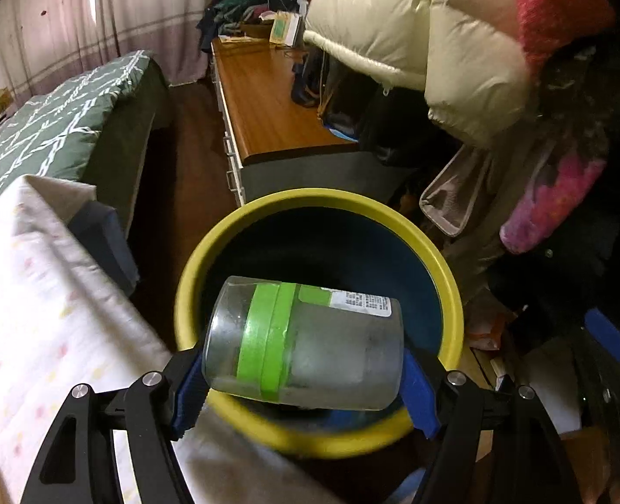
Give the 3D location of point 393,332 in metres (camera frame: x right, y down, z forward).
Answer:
(0.031, 0.029, 0.091)

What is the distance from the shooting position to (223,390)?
86 mm

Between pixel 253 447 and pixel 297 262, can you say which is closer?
pixel 253 447

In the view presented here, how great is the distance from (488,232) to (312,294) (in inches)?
13.52

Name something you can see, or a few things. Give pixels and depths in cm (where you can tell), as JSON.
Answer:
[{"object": "clear plastic bottle", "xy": [307, 341]}, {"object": "pale dotted cloth", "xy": [28, 302]}, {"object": "wooden desk", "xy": [268, 106], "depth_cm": 63.7}, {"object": "green-quilted bed", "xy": [41, 119]}]

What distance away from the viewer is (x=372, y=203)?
0.27m

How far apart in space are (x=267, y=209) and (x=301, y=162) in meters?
0.33

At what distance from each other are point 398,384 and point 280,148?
516 millimetres

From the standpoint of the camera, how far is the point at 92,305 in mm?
140

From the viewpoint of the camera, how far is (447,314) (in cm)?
20.8

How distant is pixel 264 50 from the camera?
1046 mm

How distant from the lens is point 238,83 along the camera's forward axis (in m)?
0.74

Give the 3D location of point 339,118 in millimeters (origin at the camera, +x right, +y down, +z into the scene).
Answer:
(69, -299, 544)

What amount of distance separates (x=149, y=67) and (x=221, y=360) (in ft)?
6.22

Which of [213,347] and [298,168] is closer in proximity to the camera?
[213,347]

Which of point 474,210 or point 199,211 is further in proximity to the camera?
point 199,211

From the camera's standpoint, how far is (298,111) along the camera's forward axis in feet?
2.05

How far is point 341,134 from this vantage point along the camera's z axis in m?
0.57
